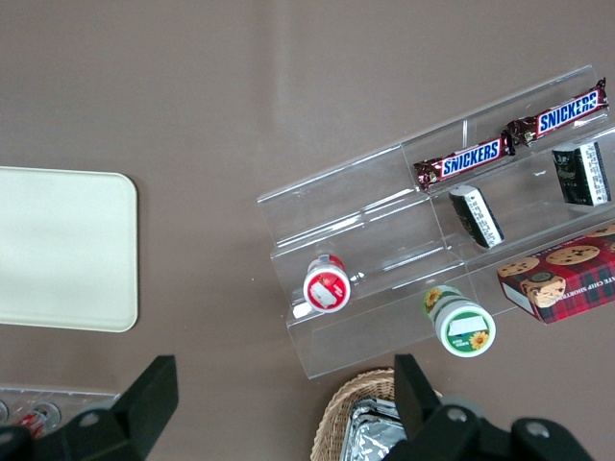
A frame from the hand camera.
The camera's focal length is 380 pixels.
1. What distance is the spot at (85, 141) from the camera at?
1) 58.6 cm
2) 27.4 cm
1)
2. does the spot at (276, 380) exceed 100 cm in distance from the camera
1) No
2) Yes
1)
3. what is distance of the spot at (271, 18) to the camera
1) 24.7 cm
2) 119.3 cm
3) 54.2 cm
3)
